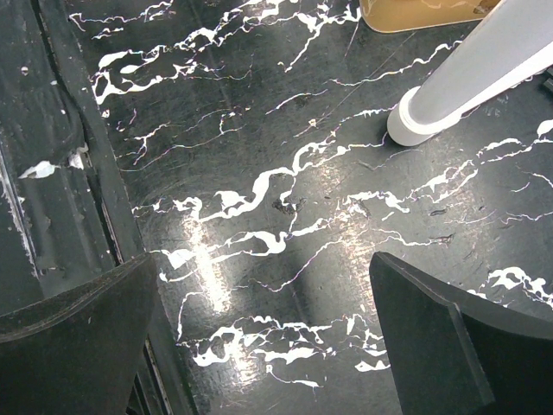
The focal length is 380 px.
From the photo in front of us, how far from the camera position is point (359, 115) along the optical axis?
1.001ft

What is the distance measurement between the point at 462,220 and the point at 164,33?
0.947 feet

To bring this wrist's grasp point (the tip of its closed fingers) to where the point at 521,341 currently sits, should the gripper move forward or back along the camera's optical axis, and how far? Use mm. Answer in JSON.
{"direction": "back", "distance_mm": 87}

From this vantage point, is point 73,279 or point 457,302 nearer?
point 457,302

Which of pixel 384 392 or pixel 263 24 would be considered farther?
pixel 263 24

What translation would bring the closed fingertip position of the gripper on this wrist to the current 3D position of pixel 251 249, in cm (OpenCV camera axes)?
(-1.6, 1.3, 14.9)

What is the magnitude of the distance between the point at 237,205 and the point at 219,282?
0.063m

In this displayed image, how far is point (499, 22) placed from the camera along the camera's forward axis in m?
0.149

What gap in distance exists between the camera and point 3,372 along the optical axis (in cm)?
6.0

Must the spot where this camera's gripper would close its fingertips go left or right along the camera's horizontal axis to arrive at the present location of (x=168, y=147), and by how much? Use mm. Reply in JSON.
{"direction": "left", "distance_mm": 84}

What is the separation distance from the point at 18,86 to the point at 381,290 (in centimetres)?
34.5

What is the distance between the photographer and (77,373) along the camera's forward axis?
84 mm

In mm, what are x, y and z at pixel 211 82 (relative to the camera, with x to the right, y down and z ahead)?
(-54, -103, 310)

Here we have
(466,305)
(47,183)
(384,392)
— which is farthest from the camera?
(47,183)

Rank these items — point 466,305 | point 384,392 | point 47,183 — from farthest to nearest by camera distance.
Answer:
point 47,183, point 384,392, point 466,305

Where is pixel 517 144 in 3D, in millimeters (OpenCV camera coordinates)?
(191, -50, 300)

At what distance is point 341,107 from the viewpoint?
0.306 metres

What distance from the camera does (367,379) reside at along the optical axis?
287 mm

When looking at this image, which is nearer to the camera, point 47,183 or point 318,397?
point 318,397

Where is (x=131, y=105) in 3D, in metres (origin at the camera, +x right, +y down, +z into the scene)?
(-0.121, -0.085, 0.311)

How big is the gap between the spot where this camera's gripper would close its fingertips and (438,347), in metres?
0.074

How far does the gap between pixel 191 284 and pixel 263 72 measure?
0.182m

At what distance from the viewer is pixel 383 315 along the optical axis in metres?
0.134

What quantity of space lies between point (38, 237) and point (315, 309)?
235mm

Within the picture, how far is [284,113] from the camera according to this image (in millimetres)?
307

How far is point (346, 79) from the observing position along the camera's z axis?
1.010 ft

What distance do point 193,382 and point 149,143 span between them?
0.195 m
